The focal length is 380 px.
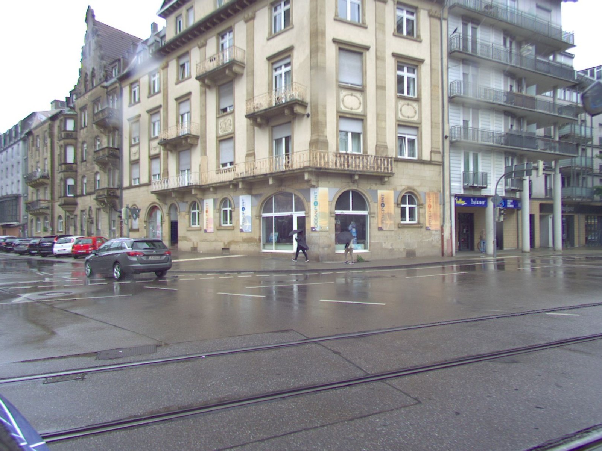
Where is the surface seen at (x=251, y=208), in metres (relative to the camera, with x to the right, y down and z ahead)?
(-3.00, -1.04, 22.84)

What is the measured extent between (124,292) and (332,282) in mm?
10141

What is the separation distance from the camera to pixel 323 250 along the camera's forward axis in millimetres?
19422

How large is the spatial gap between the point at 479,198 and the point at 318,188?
40.2 feet

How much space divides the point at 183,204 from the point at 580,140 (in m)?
35.7

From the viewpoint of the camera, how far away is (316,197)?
63.9 feet

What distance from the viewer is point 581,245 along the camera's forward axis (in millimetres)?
35338

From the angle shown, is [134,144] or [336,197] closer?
[336,197]

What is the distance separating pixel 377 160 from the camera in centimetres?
2041

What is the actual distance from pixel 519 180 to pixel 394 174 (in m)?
10.9

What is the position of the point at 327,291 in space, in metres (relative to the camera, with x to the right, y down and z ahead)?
(1.40, 3.32, 19.33)

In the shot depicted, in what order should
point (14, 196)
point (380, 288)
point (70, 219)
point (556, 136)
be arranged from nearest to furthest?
point (380, 288) → point (556, 136) → point (70, 219) → point (14, 196)

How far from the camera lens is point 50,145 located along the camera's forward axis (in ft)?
154

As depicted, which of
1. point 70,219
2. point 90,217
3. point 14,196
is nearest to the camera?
point 90,217

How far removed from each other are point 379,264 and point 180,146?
17451mm

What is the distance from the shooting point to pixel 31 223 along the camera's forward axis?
177ft

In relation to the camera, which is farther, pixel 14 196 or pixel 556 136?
pixel 14 196

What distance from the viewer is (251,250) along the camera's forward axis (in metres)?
22.8

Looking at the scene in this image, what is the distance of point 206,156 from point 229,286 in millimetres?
8907

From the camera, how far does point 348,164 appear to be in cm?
1955

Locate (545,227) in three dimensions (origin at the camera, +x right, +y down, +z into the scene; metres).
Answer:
(22.47, 0.21, 34.19)

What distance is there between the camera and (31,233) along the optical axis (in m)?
54.0

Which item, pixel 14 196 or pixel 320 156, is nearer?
pixel 320 156
